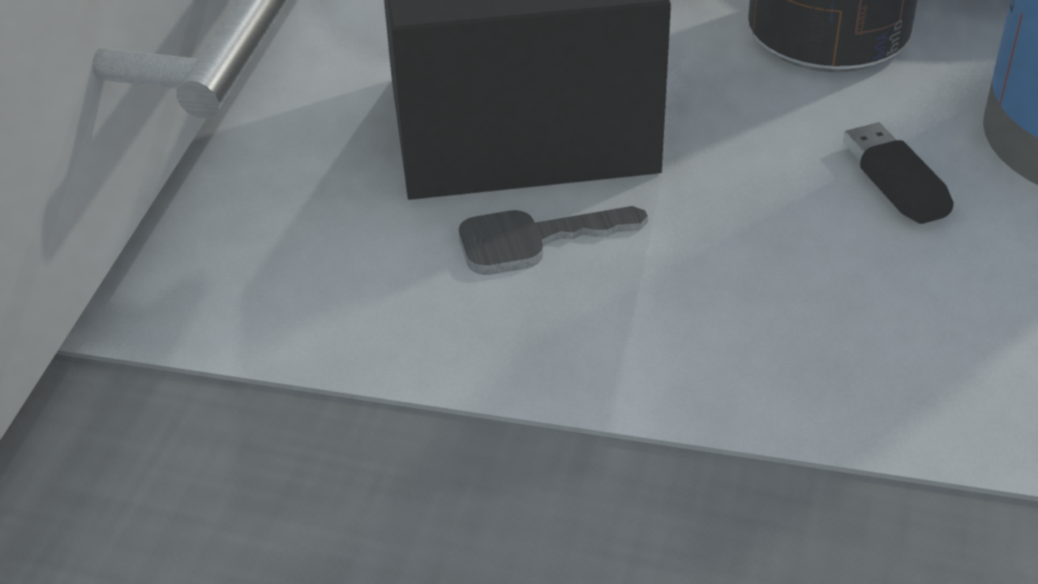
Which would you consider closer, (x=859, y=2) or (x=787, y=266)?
(x=787, y=266)

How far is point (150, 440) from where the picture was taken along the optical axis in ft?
1.187

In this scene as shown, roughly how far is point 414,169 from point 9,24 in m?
0.128

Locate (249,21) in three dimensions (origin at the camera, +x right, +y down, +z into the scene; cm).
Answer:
(-6.8, -6.8, 37.1)

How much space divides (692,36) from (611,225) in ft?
0.345

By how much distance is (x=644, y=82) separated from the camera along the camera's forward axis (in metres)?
0.409

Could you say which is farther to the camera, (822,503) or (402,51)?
(402,51)

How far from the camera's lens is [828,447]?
1.158 ft

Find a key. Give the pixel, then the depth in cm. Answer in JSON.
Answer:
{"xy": [528, 238], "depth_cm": 40.7}

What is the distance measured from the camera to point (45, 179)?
13.67 inches

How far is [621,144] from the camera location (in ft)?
1.386

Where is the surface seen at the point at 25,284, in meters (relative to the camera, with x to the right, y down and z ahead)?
(-0.116, -0.002, 0.345)

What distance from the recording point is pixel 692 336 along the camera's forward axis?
0.382 metres

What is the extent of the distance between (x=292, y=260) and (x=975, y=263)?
18.8 centimetres

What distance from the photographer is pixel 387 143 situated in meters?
0.447

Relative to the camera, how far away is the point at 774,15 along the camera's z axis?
462 millimetres

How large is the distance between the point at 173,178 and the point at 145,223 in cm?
2.1

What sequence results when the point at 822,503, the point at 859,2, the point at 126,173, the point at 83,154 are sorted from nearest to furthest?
the point at 822,503
the point at 83,154
the point at 126,173
the point at 859,2
